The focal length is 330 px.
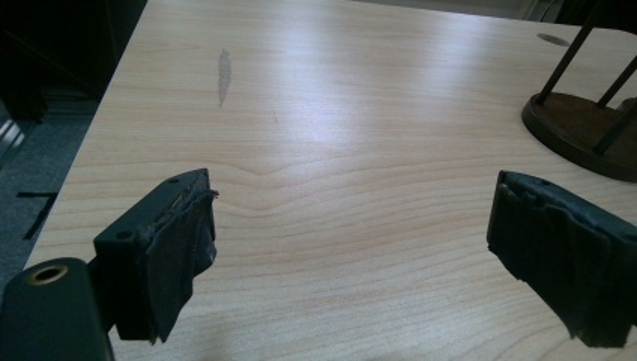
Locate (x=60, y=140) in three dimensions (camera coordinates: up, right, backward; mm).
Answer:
(136, -872, -1094)

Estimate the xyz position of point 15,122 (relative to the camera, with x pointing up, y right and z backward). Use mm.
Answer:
(201, -1044, -1117)

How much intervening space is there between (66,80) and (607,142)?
1.46m

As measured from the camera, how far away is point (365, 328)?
124mm

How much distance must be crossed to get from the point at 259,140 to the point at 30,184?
1.10 meters

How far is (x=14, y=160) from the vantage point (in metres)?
1.00

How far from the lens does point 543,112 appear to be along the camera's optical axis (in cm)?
26.0

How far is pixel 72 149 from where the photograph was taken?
3.524 ft

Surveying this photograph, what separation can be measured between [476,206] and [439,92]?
0.14 meters

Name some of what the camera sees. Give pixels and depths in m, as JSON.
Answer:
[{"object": "small dark scuff", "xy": [224, 72], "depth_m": 0.252}]

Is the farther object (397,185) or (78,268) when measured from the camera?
(397,185)

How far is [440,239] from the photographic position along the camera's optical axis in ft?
0.53

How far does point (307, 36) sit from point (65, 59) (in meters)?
1.18

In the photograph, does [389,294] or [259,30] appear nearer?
[389,294]

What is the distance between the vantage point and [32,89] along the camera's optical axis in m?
1.10

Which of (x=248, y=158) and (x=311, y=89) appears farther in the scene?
(x=311, y=89)

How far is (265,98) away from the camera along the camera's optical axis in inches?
9.19

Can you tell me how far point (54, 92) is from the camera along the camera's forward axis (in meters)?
1.17
